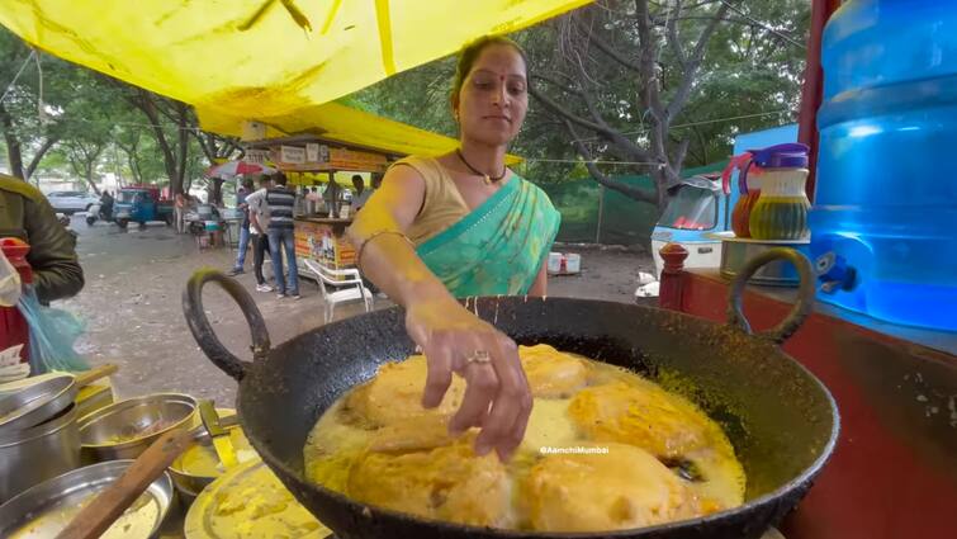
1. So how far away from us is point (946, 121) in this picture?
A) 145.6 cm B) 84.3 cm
B
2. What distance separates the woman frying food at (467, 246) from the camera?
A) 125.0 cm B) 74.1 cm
A
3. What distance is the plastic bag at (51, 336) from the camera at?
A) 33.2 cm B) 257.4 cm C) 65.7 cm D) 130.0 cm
D
